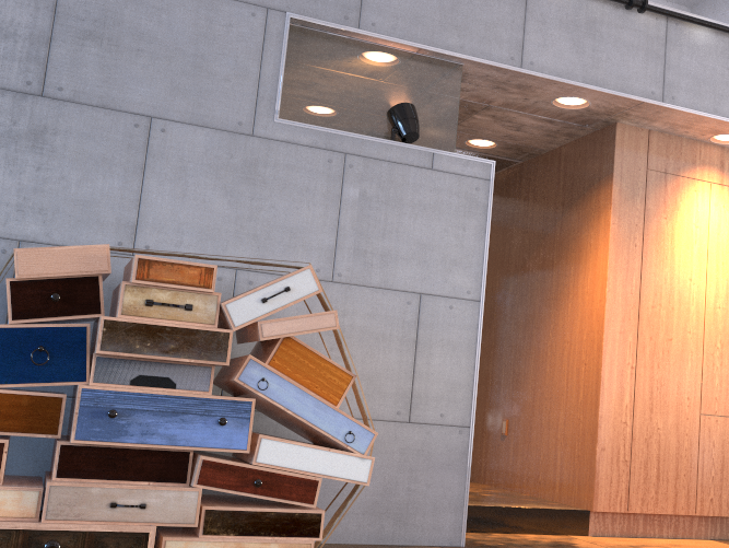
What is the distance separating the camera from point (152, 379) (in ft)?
13.5

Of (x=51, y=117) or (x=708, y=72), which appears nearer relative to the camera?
(x=51, y=117)

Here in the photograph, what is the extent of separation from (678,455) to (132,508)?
12.4 ft

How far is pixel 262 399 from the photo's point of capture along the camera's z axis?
14.0 ft

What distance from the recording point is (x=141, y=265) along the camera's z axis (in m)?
4.06

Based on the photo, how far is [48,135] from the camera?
4761 millimetres

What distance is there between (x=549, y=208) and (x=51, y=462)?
13.5 feet

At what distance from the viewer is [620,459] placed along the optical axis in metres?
6.12

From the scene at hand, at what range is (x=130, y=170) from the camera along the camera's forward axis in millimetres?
4860

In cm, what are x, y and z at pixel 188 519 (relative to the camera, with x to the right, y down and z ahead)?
(-71, 100, 405)

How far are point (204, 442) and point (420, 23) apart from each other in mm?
2658

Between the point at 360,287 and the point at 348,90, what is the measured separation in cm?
110

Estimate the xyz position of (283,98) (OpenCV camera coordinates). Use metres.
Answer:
(-0.43, -0.94, 5.25)

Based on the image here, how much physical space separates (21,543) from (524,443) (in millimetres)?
4038

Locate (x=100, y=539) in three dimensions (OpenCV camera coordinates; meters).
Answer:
(-1.01, 1.03, 3.89)

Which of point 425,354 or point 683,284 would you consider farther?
point 683,284

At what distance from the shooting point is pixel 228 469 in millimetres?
4129

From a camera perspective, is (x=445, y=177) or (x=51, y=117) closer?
(x=51, y=117)

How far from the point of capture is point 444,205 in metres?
5.37

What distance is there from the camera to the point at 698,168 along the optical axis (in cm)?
653

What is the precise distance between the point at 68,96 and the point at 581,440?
3729 mm

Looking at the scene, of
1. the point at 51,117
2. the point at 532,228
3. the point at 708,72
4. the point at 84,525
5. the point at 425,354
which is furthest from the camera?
the point at 532,228

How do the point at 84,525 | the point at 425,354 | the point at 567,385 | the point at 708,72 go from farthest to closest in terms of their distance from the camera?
1. the point at 567,385
2. the point at 708,72
3. the point at 425,354
4. the point at 84,525
